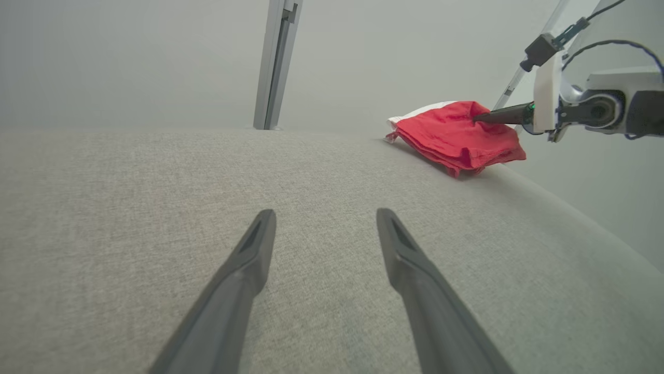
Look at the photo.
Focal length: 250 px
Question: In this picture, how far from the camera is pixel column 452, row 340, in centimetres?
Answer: About 6 centimetres.

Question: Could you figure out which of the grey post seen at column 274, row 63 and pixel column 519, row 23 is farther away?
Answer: pixel column 519, row 23

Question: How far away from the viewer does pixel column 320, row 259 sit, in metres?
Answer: Its depth is about 0.18 metres.

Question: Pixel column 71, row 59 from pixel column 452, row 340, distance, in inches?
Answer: About 23 inches apart.

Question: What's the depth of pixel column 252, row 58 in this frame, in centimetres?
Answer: I'd estimate 51 centimetres.

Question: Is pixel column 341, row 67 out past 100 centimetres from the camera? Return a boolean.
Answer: False

